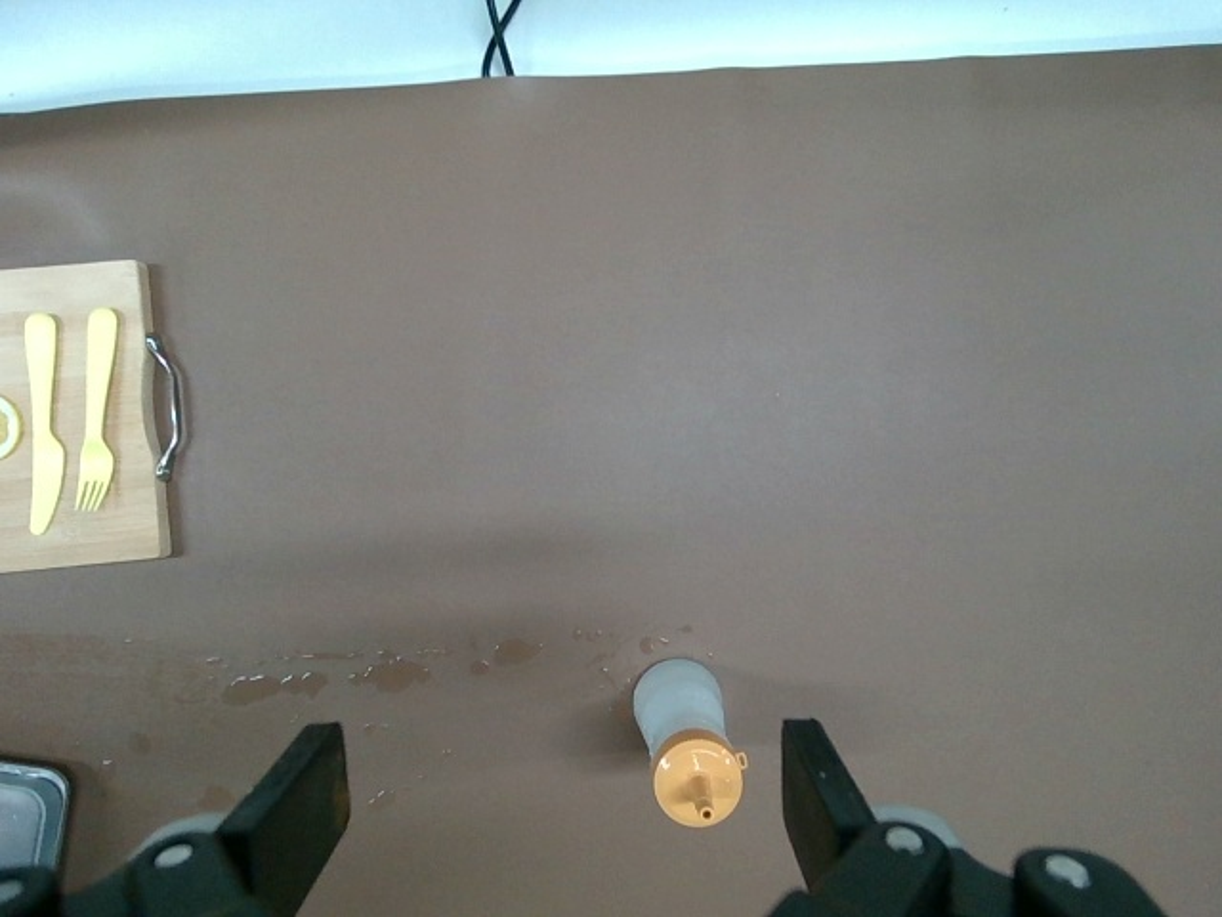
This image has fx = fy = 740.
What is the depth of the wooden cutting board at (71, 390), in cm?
59.2
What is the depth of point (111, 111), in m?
0.602
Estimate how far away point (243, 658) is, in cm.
59.5
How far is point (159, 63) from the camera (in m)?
0.593
